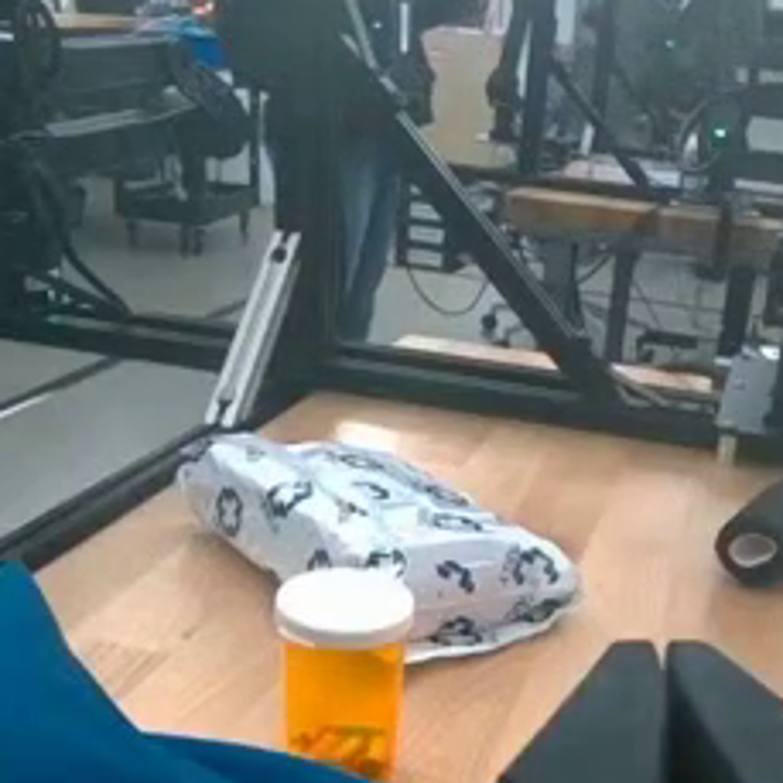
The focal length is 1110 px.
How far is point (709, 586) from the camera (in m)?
0.55
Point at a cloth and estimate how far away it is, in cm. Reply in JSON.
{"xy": [323, 504], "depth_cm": 46.8}
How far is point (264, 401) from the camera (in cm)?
74.9
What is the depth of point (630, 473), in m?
0.69
